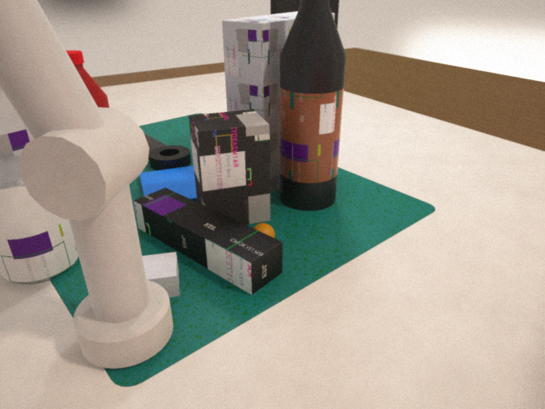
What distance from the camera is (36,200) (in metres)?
0.267

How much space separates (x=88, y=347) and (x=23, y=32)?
219 mm

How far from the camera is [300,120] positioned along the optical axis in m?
0.493

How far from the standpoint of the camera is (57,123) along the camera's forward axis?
9.92 inches

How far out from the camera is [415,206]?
0.557 metres

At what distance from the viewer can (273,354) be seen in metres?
0.340

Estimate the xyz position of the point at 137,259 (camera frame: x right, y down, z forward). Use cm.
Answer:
(-10.0, 4.1, 31.5)

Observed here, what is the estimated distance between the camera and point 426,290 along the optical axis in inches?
16.11

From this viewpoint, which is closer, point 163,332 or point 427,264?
point 163,332

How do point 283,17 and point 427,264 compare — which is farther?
point 283,17

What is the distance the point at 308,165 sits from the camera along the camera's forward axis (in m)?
0.516

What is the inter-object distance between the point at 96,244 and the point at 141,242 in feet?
0.652

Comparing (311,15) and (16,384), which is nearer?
(16,384)

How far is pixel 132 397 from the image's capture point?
12.08 inches

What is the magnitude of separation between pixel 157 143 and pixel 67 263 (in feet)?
1.168

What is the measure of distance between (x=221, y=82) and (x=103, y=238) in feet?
3.273

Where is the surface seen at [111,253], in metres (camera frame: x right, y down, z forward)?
(-0.112, 0.034, 0.295)
